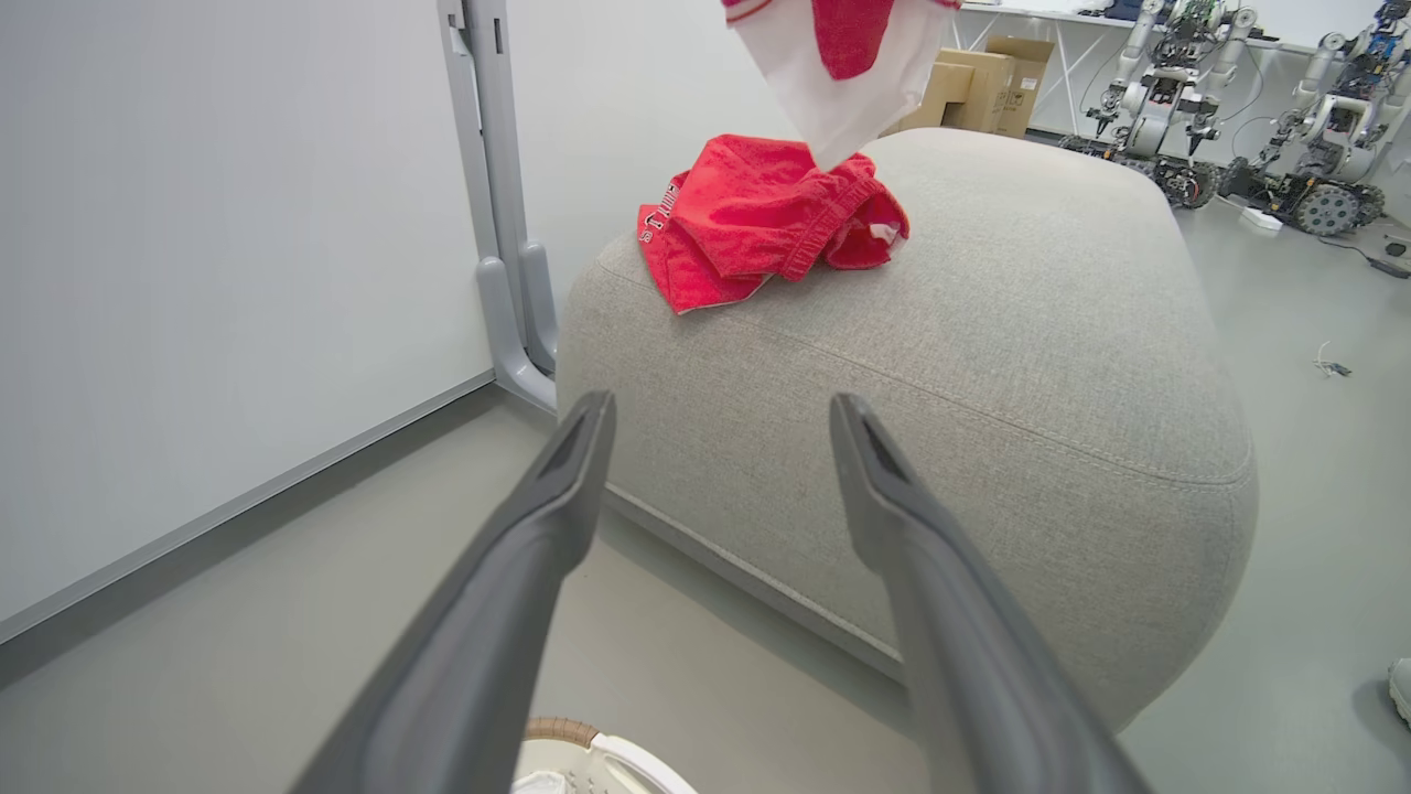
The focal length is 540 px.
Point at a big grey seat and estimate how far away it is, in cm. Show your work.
Pixel: (991, 309)
Endpoints: (562, 312), (1258, 481)
Size in pixels = sqrt((1258 - 562)**2 + (481 - 312)**2) = 716 px
True size ~ 52.3 cm
Distance = focal length * true size / size in pixels = 540 * 52.3 / 716 = 39.4 cm
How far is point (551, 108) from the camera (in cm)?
68.5
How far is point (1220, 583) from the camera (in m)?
0.307
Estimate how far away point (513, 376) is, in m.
0.741
